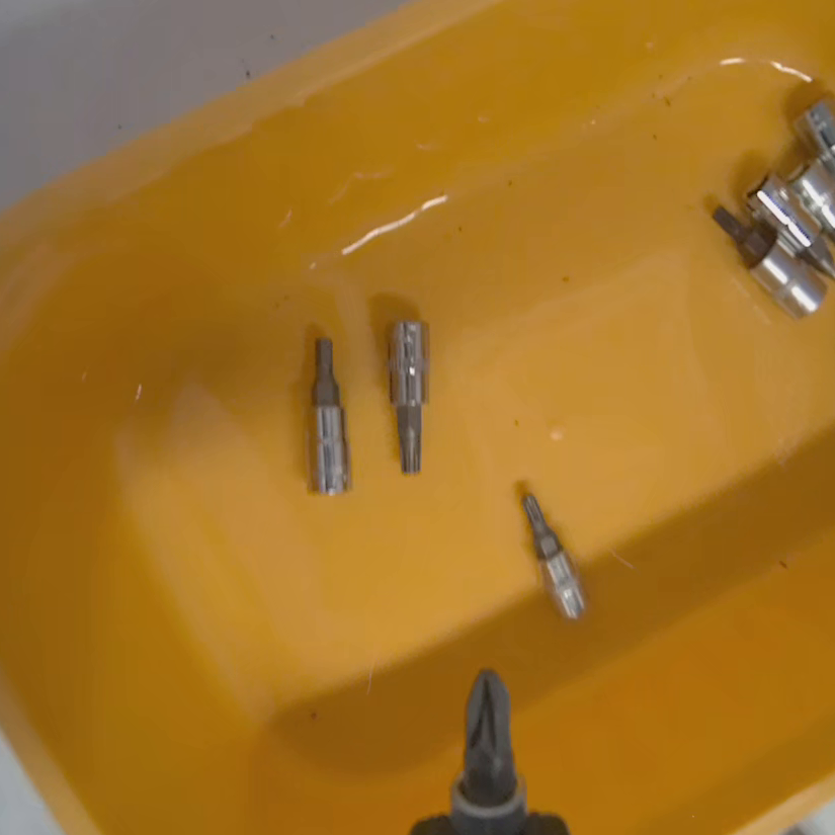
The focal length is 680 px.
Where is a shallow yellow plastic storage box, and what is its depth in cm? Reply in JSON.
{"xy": [226, 641], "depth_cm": 18.6}
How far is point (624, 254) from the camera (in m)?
0.195
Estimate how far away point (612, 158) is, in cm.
19.2
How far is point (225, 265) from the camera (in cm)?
17.1
